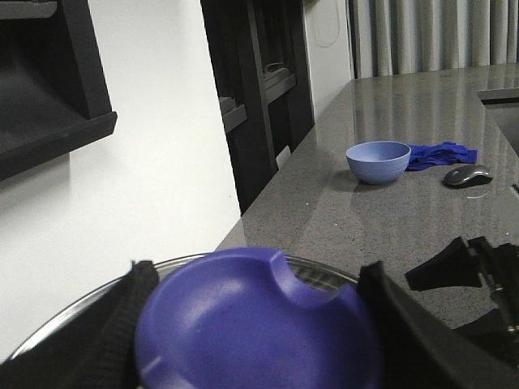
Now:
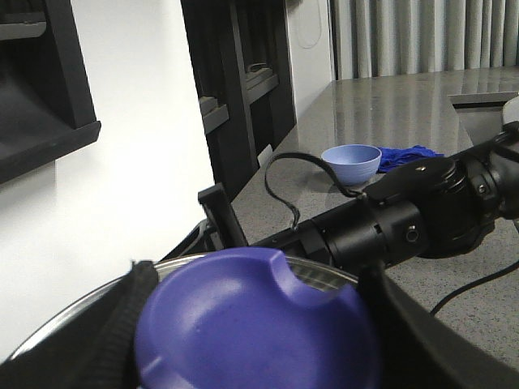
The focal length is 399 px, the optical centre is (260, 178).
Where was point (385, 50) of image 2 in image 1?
[406, 47]
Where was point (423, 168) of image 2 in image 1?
moved
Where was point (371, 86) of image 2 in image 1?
[391, 84]
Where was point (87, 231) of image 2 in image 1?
[102, 231]
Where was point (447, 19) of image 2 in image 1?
[470, 14]
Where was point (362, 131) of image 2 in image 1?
[385, 129]
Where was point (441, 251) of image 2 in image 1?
moved
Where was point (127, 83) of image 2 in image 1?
[144, 75]
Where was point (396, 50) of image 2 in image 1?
[417, 47]
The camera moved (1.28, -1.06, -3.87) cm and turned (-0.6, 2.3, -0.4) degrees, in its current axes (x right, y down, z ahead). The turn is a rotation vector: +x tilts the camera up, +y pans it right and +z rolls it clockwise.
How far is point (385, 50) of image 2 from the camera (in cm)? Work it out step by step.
In image 1: (406, 47)
Lens distortion: small
Corrected for the turn = (406, 47) rotated by (0.6, -2.3, 0.4) degrees = (389, 45)
Shift in y = 45 - 50 = -5 px, too small to triangulate
Depth: about 231.0 cm
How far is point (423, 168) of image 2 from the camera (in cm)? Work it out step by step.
In image 1: it moved, so can't triangulate
Depth: about 29.7 cm
